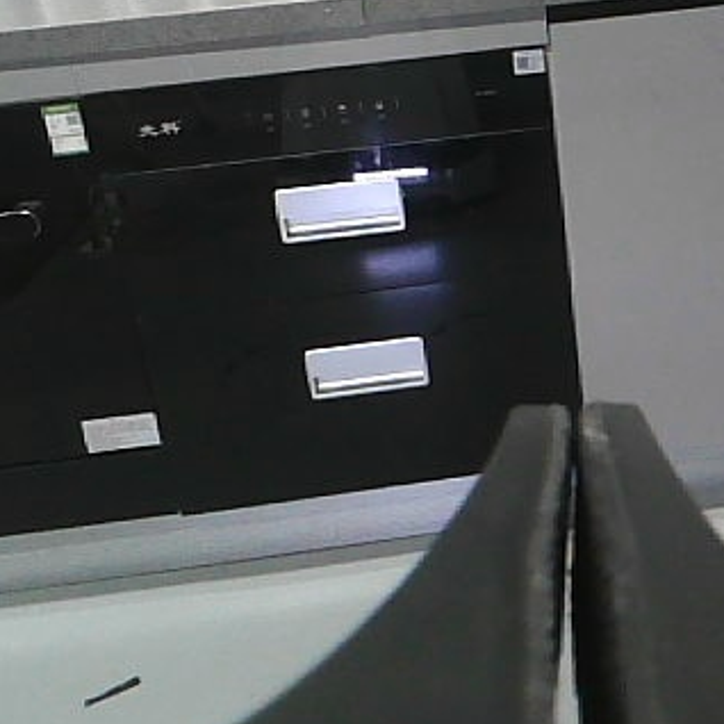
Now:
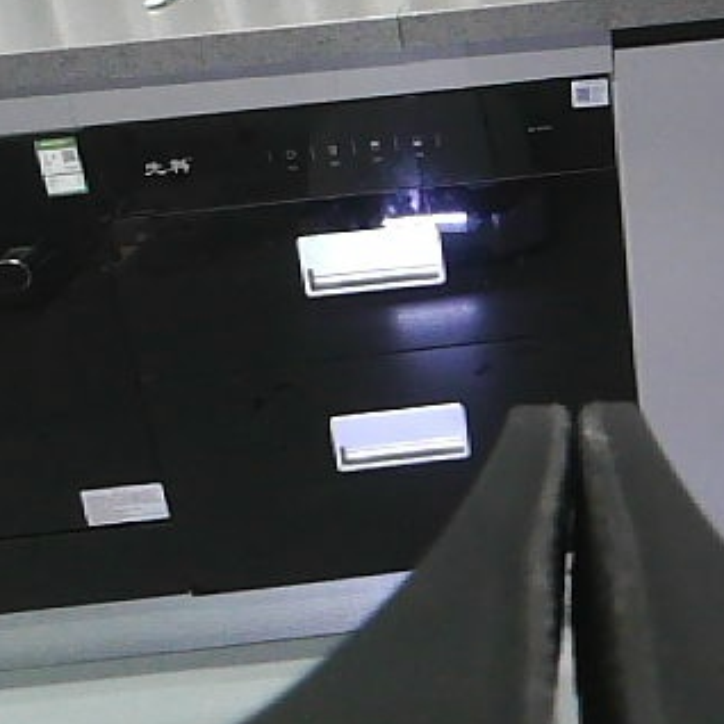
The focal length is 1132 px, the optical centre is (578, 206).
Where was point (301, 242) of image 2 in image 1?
[278, 194]
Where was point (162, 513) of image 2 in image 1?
[154, 440]
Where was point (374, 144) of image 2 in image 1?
[341, 108]
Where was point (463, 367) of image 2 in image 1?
[422, 304]
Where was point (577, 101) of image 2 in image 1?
[518, 69]
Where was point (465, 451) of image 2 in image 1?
[425, 380]
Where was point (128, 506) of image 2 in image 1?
[124, 434]
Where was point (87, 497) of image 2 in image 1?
[87, 426]
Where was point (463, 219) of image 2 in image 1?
[421, 173]
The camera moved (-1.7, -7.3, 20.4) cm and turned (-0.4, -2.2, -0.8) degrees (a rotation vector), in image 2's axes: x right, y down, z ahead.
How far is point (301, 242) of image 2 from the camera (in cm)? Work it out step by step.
Same point in image 1: (278, 194)
Lens distortion: small
Corrected for the turn = (278, 194) rotated by (0.4, 2.2, 0.8) degrees = (324, 182)
Disparity in y = 182 − 242 = -60 px
Pixels from centre = 182 − 206 = -24 px
Depth = (focal length × move down − pixels from centre × move ahead) ÷ disparity = (1132 × (-7.3) − (-24) × 20.4) ÷ (-60) = (-8263.6 − (-489.6)) ÷ (-60) = -7774 ÷ (-60) = 129.6 cm
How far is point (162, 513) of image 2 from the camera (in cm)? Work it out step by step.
Same point in image 1: (154, 440)
Lens distortion: small
Corrected for the turn = (154, 440) rotated by (0.4, 2.2, 0.8) degrees = (200, 423)
Disparity in y = 423 − 513 = -90 px
Pixels from centre = 423 − 206 = 217 px
Depth = (focal length × move down − pixels from centre × move ahead) ÷ disparity = (1132 × (-7.3) − 217 × 20.4) ÷ (-90) = (-8263.6 − 4426.8) ÷ (-90) = -12690.4 ÷ (-90) = 141.0 cm
